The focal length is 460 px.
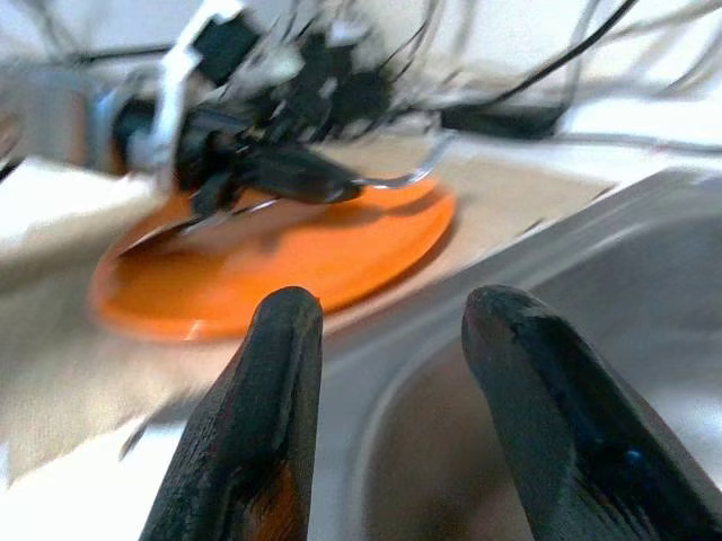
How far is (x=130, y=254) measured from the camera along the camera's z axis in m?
0.30

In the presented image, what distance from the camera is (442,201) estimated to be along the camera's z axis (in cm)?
30.7

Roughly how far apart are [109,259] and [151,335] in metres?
0.10

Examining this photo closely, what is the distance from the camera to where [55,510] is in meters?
0.15

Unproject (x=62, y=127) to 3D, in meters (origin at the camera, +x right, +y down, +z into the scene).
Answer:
(-0.182, -0.084, 0.278)

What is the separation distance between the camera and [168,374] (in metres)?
0.21

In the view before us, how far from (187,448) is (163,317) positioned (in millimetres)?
194

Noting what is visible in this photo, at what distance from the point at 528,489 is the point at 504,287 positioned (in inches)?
1.59

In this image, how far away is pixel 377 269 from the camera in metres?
0.25

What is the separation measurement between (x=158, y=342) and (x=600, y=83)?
47.8 centimetres

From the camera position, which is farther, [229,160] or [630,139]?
[630,139]

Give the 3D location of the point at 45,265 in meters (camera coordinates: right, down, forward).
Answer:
(-0.229, 0.000, 0.330)

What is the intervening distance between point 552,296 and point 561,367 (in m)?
0.21

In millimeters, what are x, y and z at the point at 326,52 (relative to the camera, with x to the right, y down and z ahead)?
(-47, -301, 641)

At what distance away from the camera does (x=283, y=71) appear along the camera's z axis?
67.2 centimetres

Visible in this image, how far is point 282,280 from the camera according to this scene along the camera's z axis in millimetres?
263

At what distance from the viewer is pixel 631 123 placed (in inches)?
17.29

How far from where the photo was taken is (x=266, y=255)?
29.2 centimetres

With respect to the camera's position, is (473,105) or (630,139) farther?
(473,105)

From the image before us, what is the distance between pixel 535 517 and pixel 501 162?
399mm

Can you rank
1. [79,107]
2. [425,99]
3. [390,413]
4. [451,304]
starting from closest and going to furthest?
[390,413], [451,304], [79,107], [425,99]

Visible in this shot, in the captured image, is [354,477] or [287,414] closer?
[287,414]

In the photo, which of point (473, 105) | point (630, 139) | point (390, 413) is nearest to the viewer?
point (390, 413)
